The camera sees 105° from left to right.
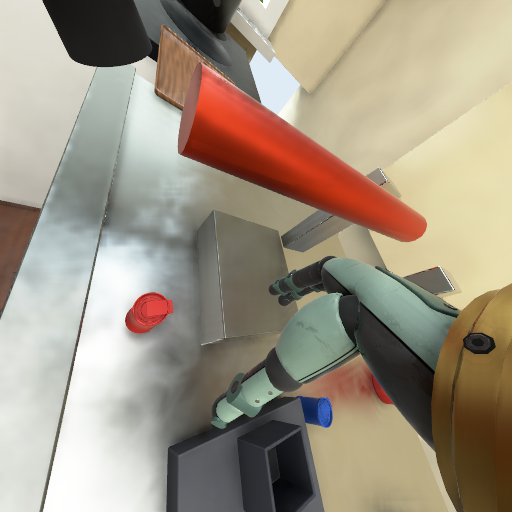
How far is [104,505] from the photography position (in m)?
0.15

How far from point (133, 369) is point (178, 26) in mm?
967

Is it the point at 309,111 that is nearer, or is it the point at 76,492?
the point at 76,492

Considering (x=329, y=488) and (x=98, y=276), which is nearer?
(x=98, y=276)

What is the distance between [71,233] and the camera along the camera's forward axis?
0.20 m

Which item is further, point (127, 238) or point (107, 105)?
point (107, 105)

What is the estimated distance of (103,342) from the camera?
185 mm

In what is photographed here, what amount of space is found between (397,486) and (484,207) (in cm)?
79.6

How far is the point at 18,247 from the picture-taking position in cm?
82.0

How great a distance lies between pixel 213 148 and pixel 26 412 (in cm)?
22.1

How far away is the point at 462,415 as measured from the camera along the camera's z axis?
1.23 inches

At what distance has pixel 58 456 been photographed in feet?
0.47

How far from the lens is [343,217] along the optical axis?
0.517ft

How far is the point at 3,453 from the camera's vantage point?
125 millimetres

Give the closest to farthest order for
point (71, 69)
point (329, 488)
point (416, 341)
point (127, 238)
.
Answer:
point (416, 341)
point (127, 238)
point (329, 488)
point (71, 69)

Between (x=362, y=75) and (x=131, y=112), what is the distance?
4.508ft

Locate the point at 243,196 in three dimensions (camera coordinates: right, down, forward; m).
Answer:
(-0.028, -0.133, 0.432)

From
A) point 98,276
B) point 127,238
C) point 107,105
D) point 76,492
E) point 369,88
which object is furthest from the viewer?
point 369,88

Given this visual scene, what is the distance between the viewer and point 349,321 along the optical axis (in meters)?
0.07

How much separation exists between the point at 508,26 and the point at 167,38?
3.850ft

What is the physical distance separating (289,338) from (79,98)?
2.963 ft

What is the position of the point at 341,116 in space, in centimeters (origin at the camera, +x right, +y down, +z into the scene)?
(52.0, -84.8, 117.2)

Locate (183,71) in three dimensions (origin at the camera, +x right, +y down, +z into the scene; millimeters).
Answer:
(-191, -487, 509)
